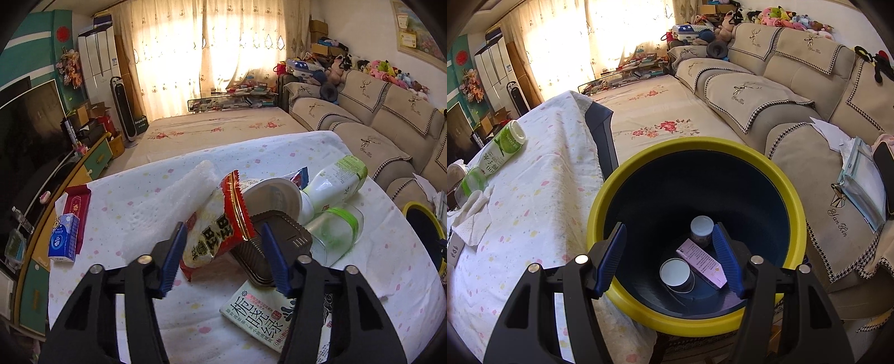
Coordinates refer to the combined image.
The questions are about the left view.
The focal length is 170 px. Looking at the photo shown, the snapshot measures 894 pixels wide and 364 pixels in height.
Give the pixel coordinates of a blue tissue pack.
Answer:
(62, 238)

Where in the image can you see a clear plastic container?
(335, 233)

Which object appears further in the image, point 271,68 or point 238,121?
point 271,68

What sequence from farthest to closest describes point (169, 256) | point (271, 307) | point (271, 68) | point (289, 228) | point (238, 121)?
point (271, 68), point (238, 121), point (289, 228), point (271, 307), point (169, 256)

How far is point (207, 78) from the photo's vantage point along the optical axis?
222.4 cm

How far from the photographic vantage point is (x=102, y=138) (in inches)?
58.95

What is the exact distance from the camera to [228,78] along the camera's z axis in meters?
2.24

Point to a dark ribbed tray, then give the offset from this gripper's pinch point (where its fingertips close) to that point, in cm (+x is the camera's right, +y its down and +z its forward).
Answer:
(276, 241), offset (3.2, -0.3, -4.0)

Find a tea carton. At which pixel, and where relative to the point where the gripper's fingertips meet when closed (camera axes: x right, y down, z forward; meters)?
(263,317), offset (0.033, 0.069, -0.027)

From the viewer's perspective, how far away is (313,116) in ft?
4.50

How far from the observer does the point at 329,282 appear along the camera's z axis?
5.6cm

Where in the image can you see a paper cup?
(271, 196)

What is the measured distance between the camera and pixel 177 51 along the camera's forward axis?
6.084ft

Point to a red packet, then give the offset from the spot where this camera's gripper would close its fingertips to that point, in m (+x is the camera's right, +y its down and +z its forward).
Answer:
(77, 207), offset (-0.254, 0.006, 0.090)

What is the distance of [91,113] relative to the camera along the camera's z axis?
1.40m

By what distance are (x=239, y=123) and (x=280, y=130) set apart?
44.6 centimetres

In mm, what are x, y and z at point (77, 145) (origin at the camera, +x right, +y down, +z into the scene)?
(-1439, -396, 1238)

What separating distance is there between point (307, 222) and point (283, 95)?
2320mm

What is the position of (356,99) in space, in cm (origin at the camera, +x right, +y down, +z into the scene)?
(145.8, -91.8, 125.7)

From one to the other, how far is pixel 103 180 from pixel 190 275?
23.1 centimetres

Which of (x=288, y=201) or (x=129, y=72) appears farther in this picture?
(x=129, y=72)

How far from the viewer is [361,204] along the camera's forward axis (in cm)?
20.8

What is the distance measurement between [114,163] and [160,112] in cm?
117.2
